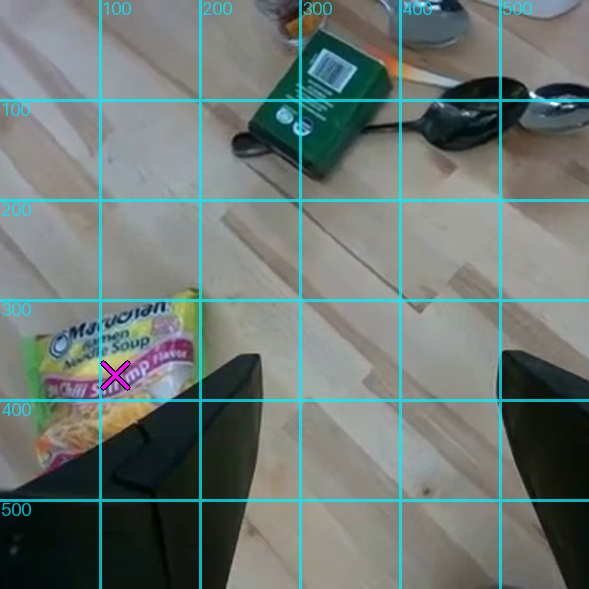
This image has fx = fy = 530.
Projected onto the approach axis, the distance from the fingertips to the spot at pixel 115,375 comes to 20 centimetres.
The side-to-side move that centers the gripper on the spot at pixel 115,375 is 16 centimetres left.
